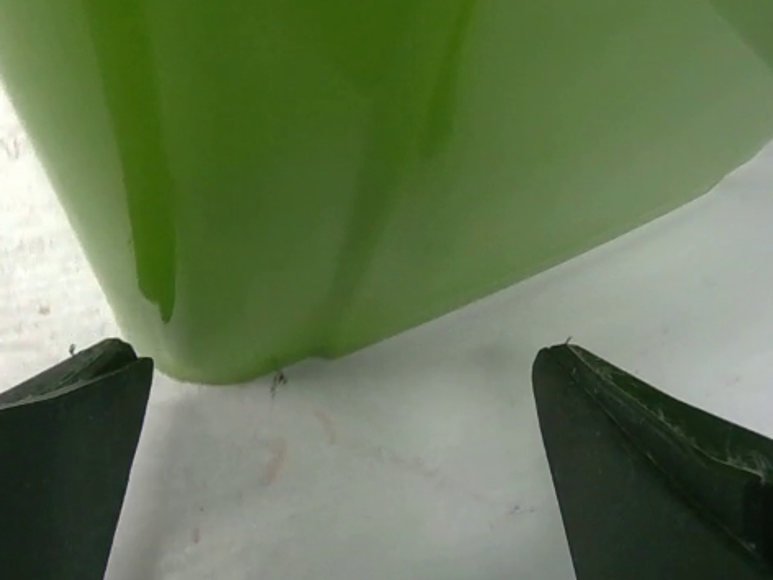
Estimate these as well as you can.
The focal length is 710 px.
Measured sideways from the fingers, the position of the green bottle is 0.2 inches to the right.
